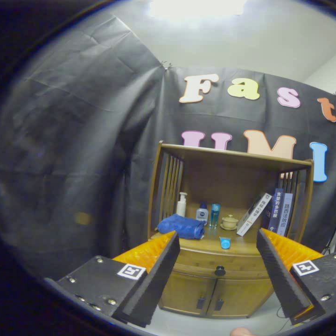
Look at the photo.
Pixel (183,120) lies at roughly 1015 millimetres from the camera.
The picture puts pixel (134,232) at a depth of 897 millimetres.
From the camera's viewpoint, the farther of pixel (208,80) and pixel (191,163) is pixel (208,80).
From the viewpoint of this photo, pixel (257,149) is 811 millimetres away.
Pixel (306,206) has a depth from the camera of 338 millimetres.
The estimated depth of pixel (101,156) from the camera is 741 millimetres.
